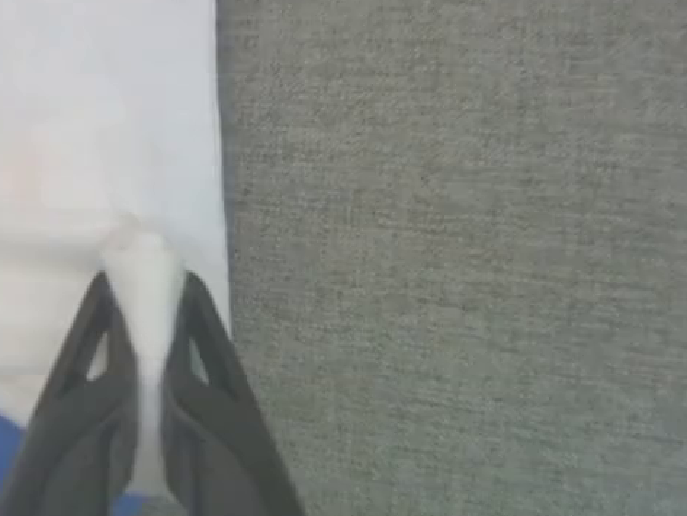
(1) Find the depth of the surface at <231, 146>. A rough figure will do. Answer in a sentence.
Solution: From where the picture was taken, the surface at <231, 146> is about 0.14 metres away.
(2) I need to know if the surface at <526, 121> is closer than 0.056 metres to the camera. Answer yes or no.
Solution: No.
(3) The surface at <558, 64> to the surface at <156, 87>, how far? A rough figure will do. Answer in a sentence.
Solution: A straight line from the surface at <558, 64> to the surface at <156, 87> would be 0.07 metres long.
